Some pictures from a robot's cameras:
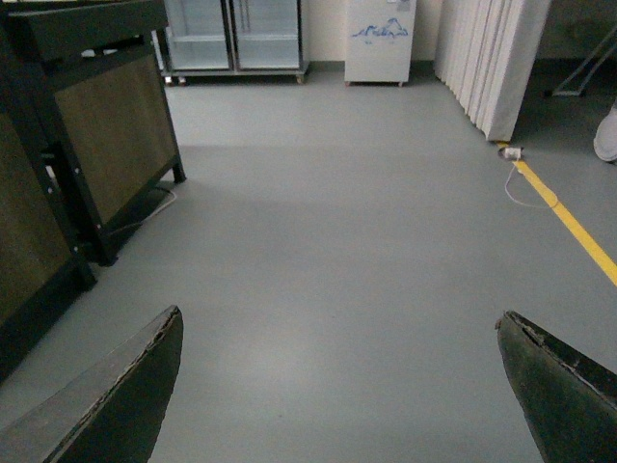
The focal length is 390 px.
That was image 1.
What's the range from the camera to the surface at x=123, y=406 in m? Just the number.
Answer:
0.073
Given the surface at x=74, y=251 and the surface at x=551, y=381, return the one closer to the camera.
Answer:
surface at x=551, y=381
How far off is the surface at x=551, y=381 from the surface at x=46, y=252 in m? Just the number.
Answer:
1.176
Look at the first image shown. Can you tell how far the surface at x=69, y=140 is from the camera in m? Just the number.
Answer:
1.053
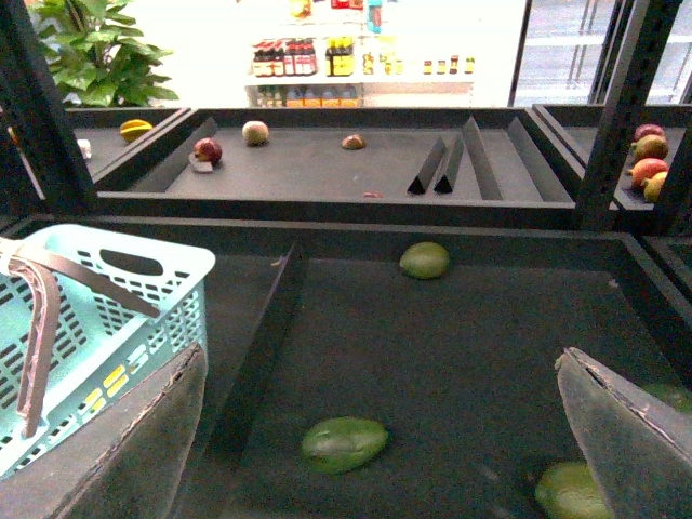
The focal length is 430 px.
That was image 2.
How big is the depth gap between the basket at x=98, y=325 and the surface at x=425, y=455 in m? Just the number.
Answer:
0.129
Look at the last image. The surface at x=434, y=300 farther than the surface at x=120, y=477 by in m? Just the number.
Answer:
0.681
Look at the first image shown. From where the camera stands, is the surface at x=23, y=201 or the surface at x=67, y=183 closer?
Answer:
surface at x=23, y=201
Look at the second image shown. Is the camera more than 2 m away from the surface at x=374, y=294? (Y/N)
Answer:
N
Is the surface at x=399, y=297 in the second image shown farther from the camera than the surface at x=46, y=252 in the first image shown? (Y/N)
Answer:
N
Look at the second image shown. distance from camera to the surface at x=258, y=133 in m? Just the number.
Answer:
1.351
